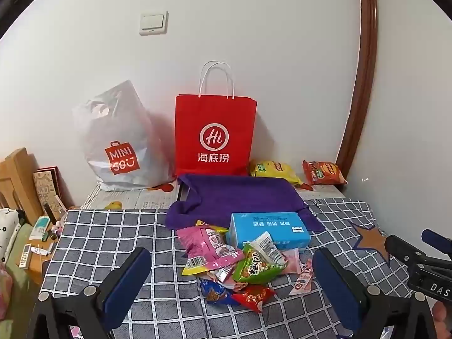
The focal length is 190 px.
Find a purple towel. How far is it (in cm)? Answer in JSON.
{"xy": [213, 197], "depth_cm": 54.9}
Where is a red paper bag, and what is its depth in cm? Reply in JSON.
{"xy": [213, 127], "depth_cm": 53.1}
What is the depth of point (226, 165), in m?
0.597
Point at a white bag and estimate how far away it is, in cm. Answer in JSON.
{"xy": [122, 150], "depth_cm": 46.5}
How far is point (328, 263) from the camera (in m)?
0.087
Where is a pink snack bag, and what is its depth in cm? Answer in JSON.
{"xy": [208, 252], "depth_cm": 29.4}
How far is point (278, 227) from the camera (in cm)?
38.1
